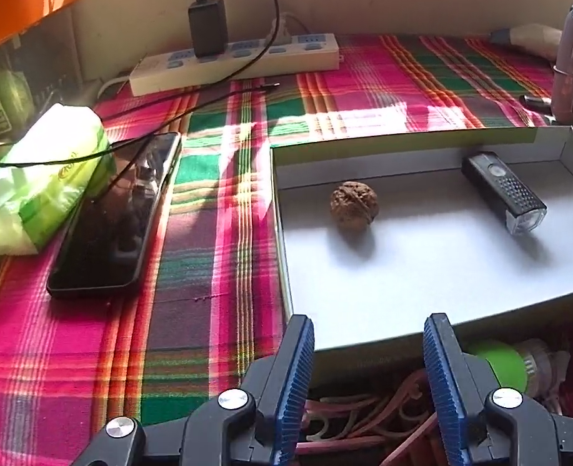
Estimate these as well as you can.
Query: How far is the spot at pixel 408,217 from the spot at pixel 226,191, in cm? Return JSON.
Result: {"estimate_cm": 12.7}
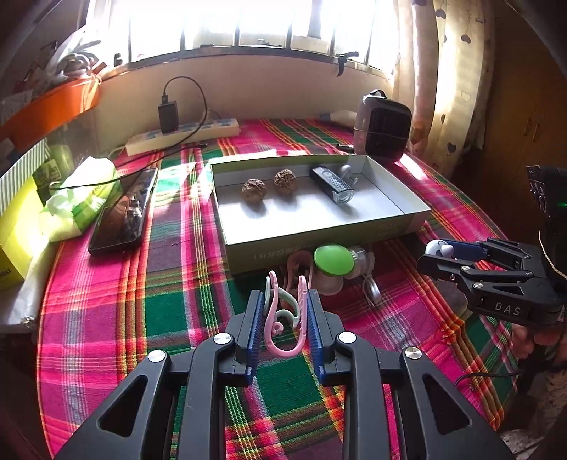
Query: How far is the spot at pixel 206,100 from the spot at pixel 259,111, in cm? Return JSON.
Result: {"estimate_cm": 15.1}
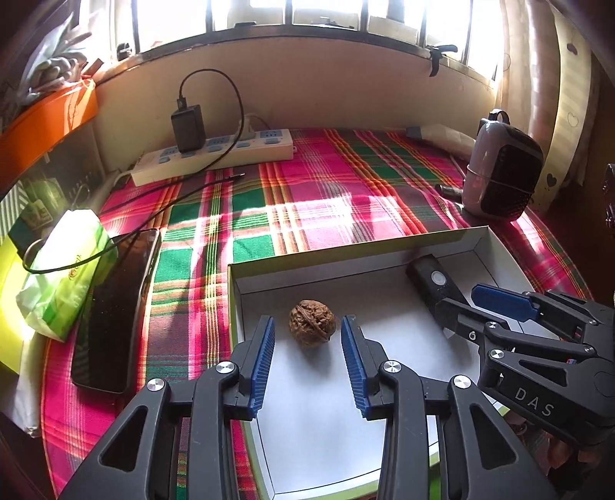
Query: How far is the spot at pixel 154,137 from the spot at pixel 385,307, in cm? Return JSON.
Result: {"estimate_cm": 46.7}
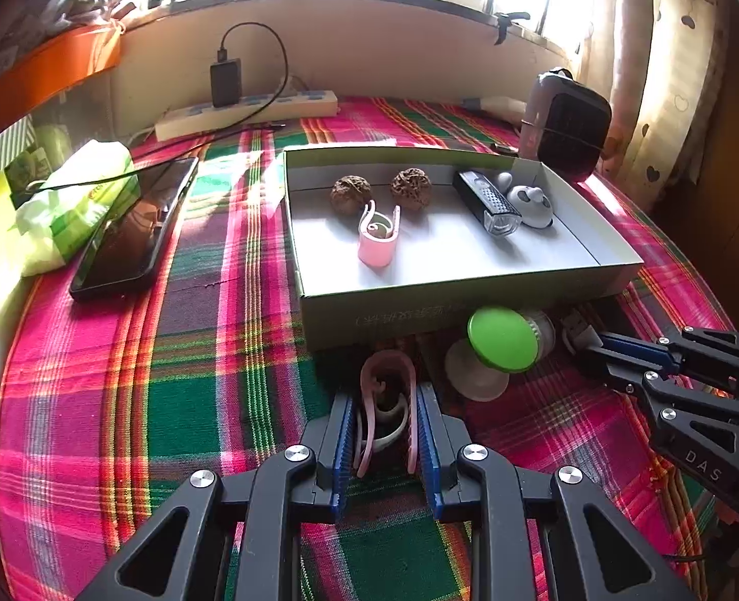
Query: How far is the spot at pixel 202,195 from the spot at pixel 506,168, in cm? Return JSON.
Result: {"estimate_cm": 26.4}
